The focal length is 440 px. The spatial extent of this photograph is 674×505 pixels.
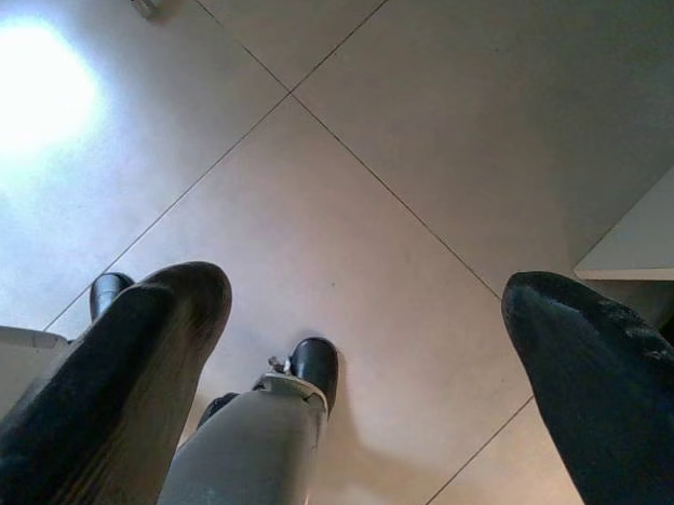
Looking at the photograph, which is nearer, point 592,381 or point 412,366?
point 592,381

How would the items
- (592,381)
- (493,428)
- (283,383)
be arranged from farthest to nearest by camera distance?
(493,428) → (283,383) → (592,381)

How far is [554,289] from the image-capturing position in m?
0.081

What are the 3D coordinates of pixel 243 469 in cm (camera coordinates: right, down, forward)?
(-3.6, 8.3, 16.5)

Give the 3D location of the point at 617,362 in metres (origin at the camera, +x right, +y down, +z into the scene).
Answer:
(0.041, 0.016, 0.064)

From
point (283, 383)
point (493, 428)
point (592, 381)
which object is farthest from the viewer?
point (493, 428)

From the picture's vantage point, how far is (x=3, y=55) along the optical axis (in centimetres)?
65.9

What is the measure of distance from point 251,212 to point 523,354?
584 mm

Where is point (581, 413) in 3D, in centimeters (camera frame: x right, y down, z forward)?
(4.1, 2.7, 7.3)

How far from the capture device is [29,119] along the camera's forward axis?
25.81 inches

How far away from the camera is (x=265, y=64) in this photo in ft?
2.125

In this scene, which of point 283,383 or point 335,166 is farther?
point 335,166

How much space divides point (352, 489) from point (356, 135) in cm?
52.2

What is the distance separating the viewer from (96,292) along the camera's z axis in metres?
0.632

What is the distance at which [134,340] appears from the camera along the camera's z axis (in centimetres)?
6.3

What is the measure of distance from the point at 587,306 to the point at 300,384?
12.38 inches

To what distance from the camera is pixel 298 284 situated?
642 millimetres

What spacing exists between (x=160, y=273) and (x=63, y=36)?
0.769 meters

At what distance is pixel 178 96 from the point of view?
65.0 centimetres

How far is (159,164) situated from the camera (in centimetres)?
64.9

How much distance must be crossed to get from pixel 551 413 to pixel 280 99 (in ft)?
2.078

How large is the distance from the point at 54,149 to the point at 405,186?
53.4cm

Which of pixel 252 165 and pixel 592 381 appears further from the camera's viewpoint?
pixel 252 165
